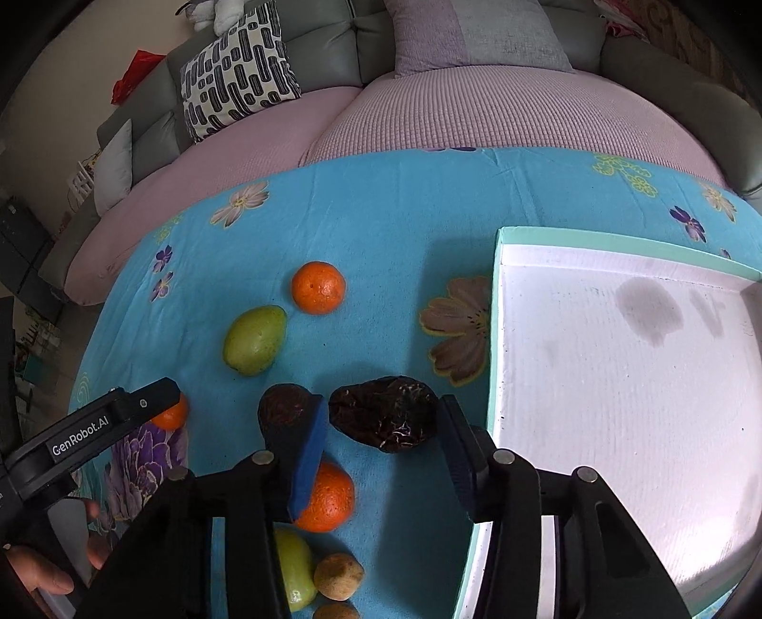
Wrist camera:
1. To protect a centred gripper from the mint-edged white tray at [625, 364], on which side should a bumper pad go, right or left?
right
2. If the camera pans steadily, which direction, left or right, keeps the green fruit at [255, 336] in view the longest?
left
3. Where should a robot be, right or left of the mint-edged white tray at [625, 364], to pull it away from the side edge of the picture it's nearest?
left
